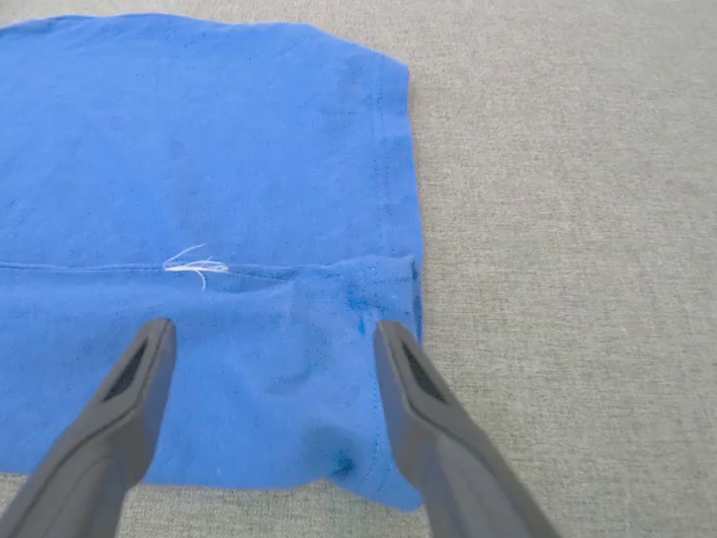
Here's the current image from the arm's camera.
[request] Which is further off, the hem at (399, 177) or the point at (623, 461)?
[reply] the hem at (399, 177)
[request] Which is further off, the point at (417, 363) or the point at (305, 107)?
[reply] the point at (305, 107)
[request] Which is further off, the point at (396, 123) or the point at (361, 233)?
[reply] the point at (396, 123)
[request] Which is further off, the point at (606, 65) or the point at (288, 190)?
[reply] the point at (606, 65)
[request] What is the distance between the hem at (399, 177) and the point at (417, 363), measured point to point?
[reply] about 5.8 in
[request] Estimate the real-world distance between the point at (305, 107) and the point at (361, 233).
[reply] about 3.2 in
